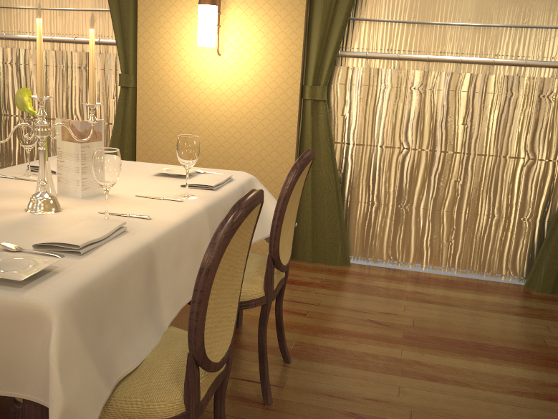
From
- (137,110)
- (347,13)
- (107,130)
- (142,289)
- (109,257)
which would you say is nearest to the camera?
(109,257)

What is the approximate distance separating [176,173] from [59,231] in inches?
36.6

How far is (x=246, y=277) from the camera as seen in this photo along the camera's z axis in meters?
2.37

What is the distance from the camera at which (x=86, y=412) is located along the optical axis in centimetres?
130

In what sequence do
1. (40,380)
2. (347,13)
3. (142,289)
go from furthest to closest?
(347,13) > (142,289) > (40,380)

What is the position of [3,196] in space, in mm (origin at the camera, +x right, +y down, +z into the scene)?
(-962, -44, 2180)

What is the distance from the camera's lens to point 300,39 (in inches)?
152

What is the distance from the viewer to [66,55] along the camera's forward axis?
14.5ft

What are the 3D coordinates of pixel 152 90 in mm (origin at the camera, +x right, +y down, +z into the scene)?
(-823, -778, 4120)

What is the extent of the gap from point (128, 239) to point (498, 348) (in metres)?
2.03

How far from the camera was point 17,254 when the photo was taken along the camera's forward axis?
4.97 feet

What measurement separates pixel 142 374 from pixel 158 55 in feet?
9.47

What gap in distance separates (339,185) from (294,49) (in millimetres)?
884

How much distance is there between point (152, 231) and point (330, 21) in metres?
2.38

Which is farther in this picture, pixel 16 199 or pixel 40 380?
pixel 16 199

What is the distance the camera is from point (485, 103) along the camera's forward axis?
153 inches

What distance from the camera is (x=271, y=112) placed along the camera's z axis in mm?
3989

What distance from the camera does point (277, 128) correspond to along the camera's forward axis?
400 cm

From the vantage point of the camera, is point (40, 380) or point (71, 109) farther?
point (71, 109)

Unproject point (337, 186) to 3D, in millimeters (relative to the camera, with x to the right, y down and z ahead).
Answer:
(368, -143, 4067)

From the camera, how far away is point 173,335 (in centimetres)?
180

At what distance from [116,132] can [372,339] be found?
2.27 meters

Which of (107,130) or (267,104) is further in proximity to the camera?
(107,130)
